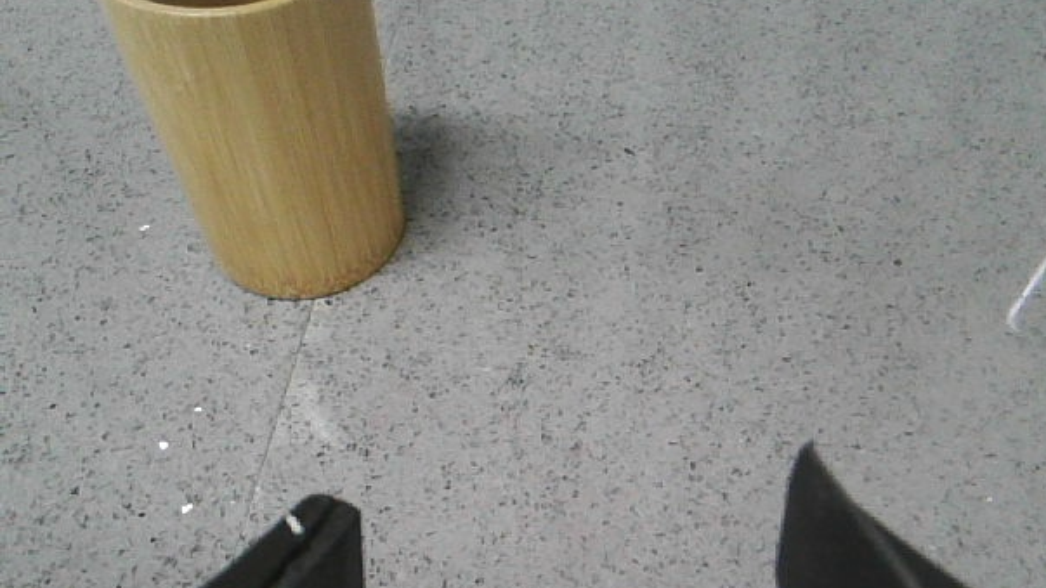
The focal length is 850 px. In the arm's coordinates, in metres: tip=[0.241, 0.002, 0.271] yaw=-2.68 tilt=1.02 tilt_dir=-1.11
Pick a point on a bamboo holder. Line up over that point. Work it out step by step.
Bamboo holder: pixel (261, 129)
Spot straight below the gripper: below the picture
Error right in the picture: about -0.093 m
Error up in the picture: about 0.167 m
Picture right, in the arm's axes = (cos(yaw), sin(yaw)) = (cos(-2.68), sin(-2.68)) = (-0.895, -0.445)
Picture up, in the arm's axes = (-sin(yaw), cos(yaw)) = (0.445, -0.895)
Move = error right * picture right + error up * picture up = -0.093 * (-0.895, -0.445) + 0.167 * (0.445, -0.895) = (0.158, -0.108) m
New position = tip + move = (0.241, 0.002) + (0.158, -0.108) = (0.399, -0.106) m
Distance to move = sqrt(0.158^2 + (-0.108)^2) = 0.191 m
Lined up before the move (within 0.02 m)? 0.191 >= 0.02, so no
